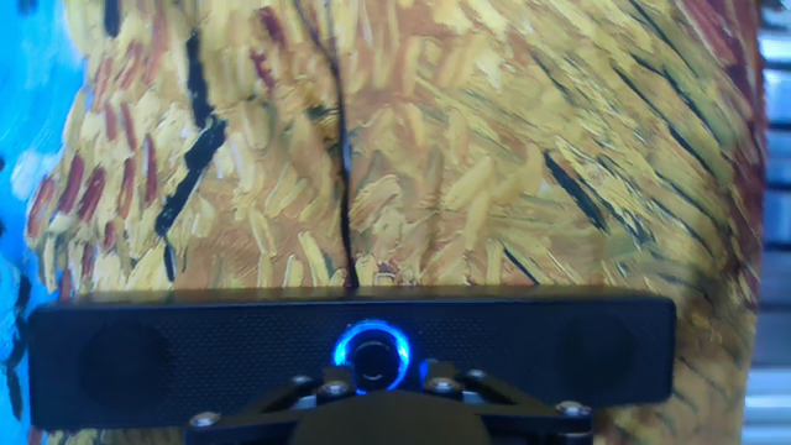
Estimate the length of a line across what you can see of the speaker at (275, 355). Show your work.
Real span ≈ 29.5 cm
Endpoints: (30, 364), (674, 341)
Span in the image = √((674 − 30)² + (364 − 341)²) = 644 px
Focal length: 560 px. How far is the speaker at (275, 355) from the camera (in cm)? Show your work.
Depth = focal length × real span / span in the image = 560 × 29.5 / 644 = 25.7 cm
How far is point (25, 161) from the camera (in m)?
0.305
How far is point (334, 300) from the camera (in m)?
0.254
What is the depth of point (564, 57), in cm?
34.2
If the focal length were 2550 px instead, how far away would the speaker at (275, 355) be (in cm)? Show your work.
Depth = focal length × real span / span in the image = 2550 × 29.5 / 644 = 116.8 cm
